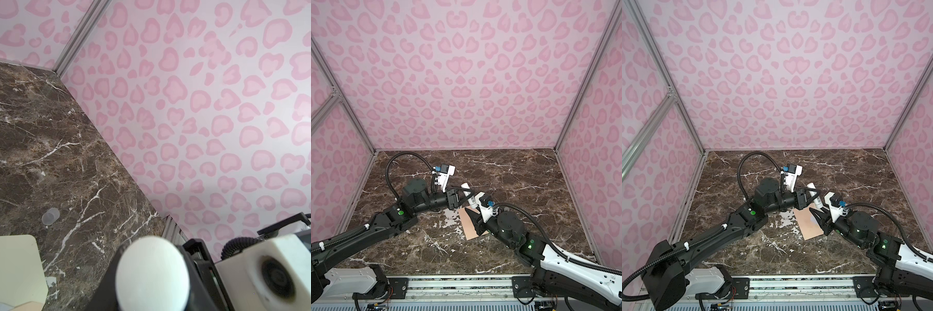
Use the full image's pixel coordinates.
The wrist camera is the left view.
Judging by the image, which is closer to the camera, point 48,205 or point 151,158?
point 48,205

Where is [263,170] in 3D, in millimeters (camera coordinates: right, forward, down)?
(365, 605, 46)

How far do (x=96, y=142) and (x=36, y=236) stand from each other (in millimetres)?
353

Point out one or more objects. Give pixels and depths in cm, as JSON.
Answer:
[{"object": "small translucent round cap", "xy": [50, 216], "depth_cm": 34.5}]

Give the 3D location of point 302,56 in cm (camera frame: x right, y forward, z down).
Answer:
(41.6, 51.0, -26.4)

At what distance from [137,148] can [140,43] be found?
356mm

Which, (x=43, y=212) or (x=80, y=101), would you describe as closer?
(x=43, y=212)

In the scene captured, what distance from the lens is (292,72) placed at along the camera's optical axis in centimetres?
52.4

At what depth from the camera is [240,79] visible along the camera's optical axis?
0.56m

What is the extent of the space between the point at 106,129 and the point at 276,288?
27.81 inches

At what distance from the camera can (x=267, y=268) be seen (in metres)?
0.11

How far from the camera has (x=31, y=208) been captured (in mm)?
342

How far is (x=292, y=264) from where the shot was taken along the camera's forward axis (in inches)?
3.87

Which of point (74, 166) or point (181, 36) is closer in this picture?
point (74, 166)

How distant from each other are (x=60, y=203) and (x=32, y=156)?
4.96 inches

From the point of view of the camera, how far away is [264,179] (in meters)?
0.61

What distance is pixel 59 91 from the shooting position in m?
0.62

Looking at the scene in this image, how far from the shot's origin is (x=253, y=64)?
1.783ft
